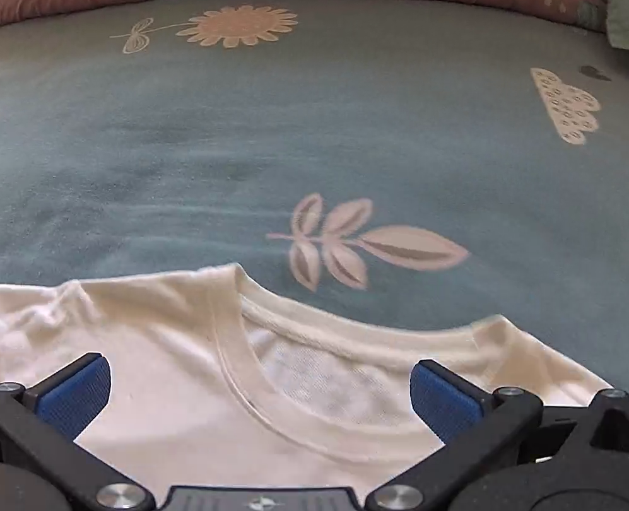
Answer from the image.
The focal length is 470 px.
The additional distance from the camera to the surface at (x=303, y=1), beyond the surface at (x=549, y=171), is 25.7 cm.
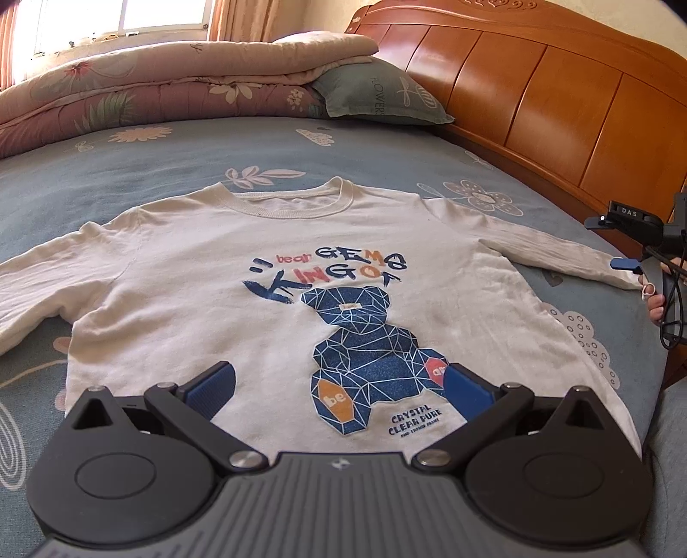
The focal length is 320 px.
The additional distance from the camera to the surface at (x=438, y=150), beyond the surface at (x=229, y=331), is 58.3 cm.
